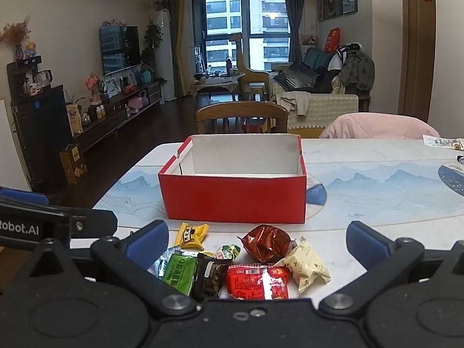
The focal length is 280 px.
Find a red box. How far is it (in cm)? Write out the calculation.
Location: (251, 193)
Edges: (158, 178), (306, 178)
Apparent size = 306 - 158 = 148 px
Real size ~ 27.5 cm
Distance = focal length * real size / apparent size = 280 * 27.5 / 148 = 52.0 cm
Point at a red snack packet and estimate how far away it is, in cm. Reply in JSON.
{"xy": [251, 281], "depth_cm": 36.0}
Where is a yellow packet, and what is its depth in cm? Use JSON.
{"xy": [189, 236], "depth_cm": 46.8}
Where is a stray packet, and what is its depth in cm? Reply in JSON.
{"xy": [306, 266], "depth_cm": 36.8}
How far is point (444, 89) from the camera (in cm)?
114.7
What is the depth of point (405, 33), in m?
2.026
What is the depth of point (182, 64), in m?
4.885
